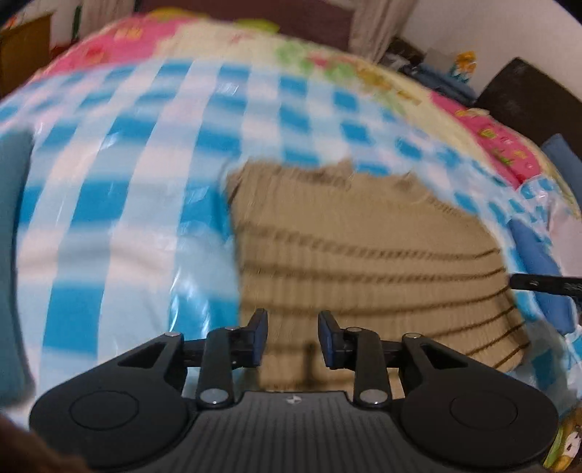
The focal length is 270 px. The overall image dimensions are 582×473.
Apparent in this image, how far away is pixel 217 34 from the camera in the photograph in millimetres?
613

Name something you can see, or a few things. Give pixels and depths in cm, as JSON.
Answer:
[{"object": "blue-and-white checkered plastic sheet", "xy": [120, 189], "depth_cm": 20.4}]

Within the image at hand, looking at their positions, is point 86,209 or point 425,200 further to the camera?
point 425,200

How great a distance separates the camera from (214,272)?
0.636ft

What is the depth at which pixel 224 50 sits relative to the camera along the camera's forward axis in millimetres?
520

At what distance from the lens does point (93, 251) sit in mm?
171

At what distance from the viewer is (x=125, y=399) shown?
0.165 ft

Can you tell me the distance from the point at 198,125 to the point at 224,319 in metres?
0.238

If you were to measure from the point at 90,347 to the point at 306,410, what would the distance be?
0.541 feet

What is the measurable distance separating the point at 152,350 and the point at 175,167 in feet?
0.673

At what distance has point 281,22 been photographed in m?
1.340

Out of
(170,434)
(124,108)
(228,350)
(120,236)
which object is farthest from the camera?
(124,108)

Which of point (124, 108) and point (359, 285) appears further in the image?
point (124, 108)

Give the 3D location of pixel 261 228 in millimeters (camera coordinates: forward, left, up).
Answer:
(211, 26, 19)

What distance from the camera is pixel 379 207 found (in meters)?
0.281

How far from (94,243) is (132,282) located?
5.2 cm

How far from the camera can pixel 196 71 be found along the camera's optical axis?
362 mm

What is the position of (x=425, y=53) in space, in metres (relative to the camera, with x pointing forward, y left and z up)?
(1.477, -1.010, 1.532)
